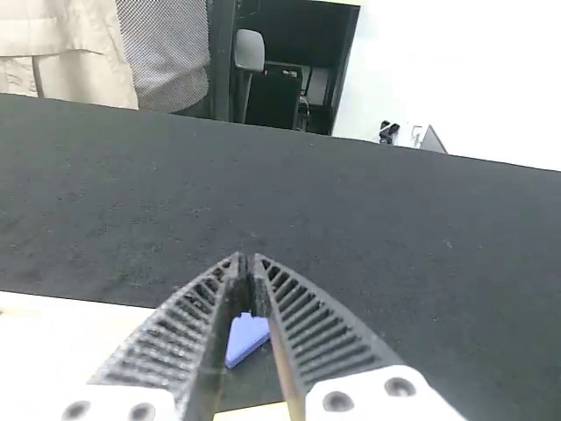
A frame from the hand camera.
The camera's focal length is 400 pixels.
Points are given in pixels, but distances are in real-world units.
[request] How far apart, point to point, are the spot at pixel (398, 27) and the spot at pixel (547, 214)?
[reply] 92.0 centimetres
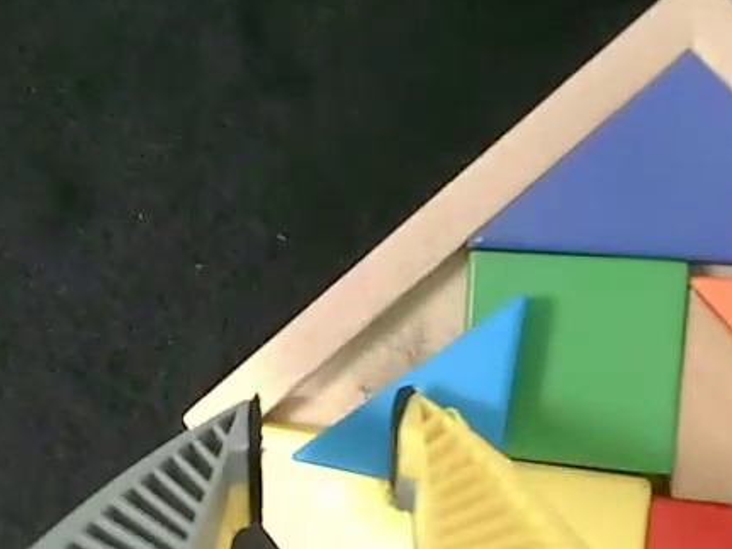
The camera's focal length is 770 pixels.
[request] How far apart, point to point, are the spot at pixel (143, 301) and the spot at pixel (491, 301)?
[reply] 7.0 centimetres
